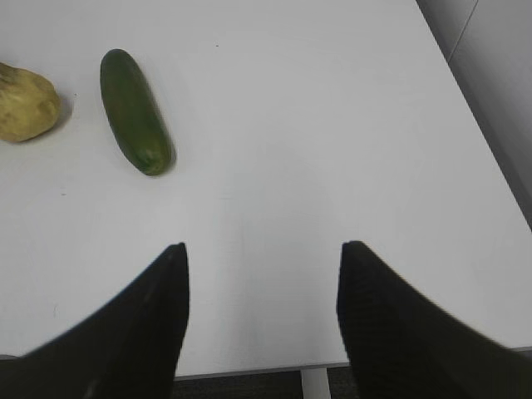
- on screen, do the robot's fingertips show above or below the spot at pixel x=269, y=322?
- above
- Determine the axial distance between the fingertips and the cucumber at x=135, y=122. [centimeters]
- 29.4cm
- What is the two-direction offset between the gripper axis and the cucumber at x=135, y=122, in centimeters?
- left by 12.1cm; down by 3.7cm
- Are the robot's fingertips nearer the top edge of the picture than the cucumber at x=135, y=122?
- no
